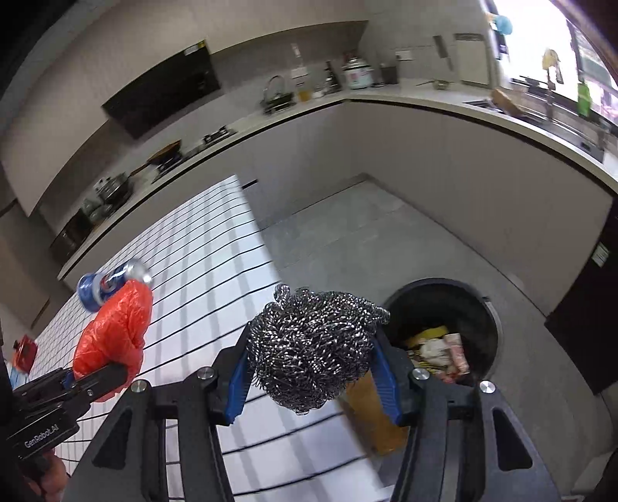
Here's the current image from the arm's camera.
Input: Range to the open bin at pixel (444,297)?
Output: ~16.7 inches.
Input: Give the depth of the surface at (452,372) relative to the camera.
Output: ~15.8 inches.
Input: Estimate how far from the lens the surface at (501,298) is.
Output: ~36.7 inches.
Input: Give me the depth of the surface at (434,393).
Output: ~2.5 inches.
